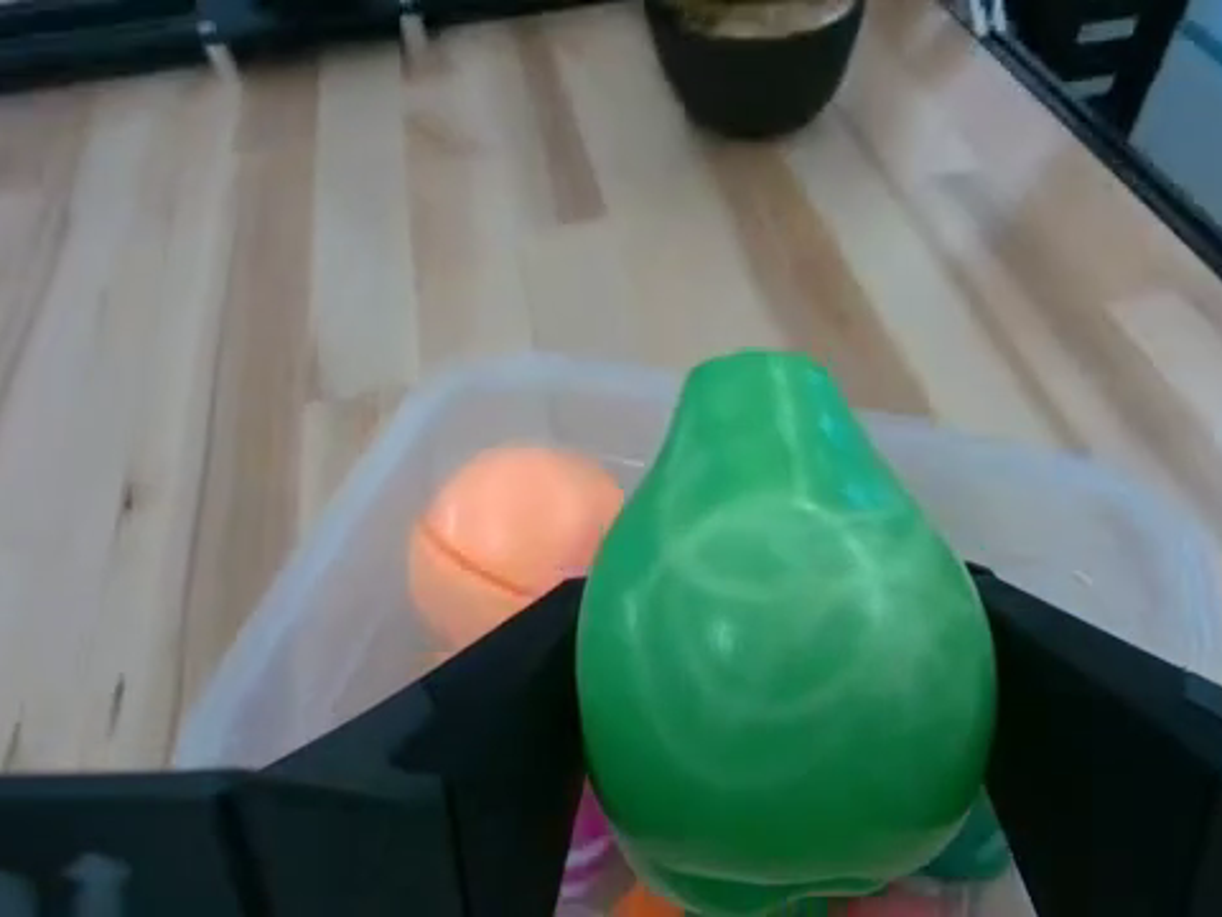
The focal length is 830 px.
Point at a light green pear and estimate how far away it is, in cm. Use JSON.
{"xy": [780, 666], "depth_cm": 6.9}
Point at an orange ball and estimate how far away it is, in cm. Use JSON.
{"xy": [507, 520], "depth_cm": 17.3}
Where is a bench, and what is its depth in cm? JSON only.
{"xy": [126, 383], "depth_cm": 31.6}
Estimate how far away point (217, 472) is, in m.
0.287
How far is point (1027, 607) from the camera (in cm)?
9.2
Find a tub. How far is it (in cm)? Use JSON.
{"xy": [1088, 520], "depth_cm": 26.4}
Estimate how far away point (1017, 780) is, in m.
0.086
